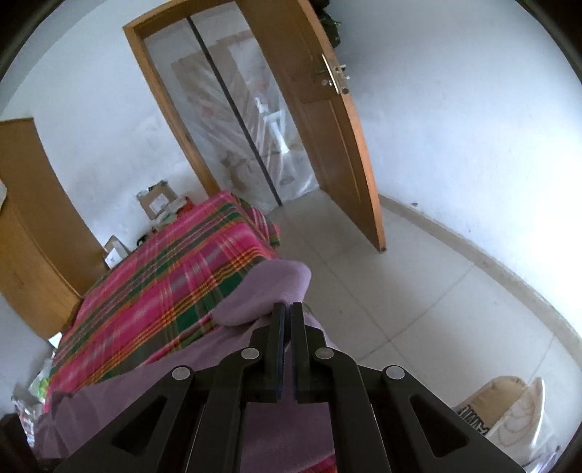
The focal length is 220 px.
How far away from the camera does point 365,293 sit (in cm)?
101.4

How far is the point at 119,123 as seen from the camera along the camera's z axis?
965mm

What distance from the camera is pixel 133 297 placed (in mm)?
386

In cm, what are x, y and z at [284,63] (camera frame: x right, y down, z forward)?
(-3.0, -111.4, 100.1)

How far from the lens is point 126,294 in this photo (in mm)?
409

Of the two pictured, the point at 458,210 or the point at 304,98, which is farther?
the point at 304,98

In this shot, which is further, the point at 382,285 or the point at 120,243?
the point at 120,243

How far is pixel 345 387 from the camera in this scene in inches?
2.41

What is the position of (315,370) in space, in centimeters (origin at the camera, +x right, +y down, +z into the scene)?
(1.0, 4.5, 7.5)

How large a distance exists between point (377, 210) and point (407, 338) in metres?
0.60

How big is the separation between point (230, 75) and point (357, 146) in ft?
4.12

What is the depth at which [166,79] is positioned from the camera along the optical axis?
110.6 cm

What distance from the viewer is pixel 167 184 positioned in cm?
127.8

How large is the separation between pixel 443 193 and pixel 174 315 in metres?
1.18

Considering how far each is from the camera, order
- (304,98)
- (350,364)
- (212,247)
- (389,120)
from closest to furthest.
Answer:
1. (350,364)
2. (212,247)
3. (389,120)
4. (304,98)

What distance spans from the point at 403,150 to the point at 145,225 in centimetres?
171.7

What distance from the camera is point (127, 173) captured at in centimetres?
115.2

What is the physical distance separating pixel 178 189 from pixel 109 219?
600 mm

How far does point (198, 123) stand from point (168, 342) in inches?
65.76

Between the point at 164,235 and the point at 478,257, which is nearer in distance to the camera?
the point at 164,235

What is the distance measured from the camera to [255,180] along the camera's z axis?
181.8 cm

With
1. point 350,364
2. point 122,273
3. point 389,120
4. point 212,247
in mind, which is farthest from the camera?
point 389,120

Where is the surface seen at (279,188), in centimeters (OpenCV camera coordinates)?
(-9.6, -54.2, 193.6)
